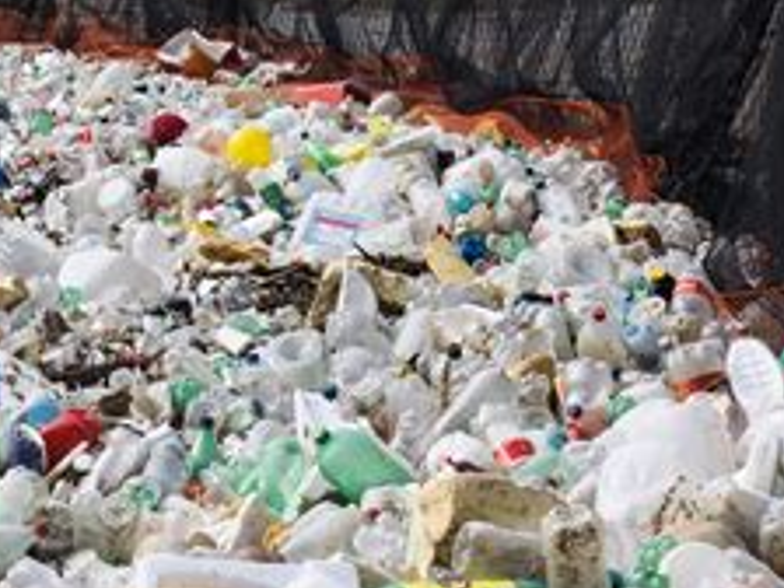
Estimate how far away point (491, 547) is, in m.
3.96
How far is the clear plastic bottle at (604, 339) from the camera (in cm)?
605.9
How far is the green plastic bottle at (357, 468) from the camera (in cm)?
492.6
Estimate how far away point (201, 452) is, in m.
5.33
